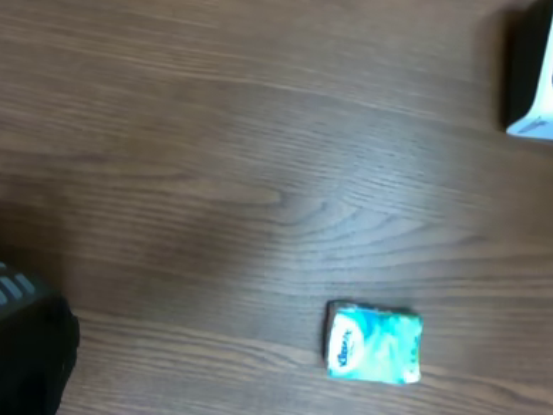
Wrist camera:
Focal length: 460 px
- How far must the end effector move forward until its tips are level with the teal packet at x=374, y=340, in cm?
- 19.3 cm
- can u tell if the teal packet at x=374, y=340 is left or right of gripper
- Right
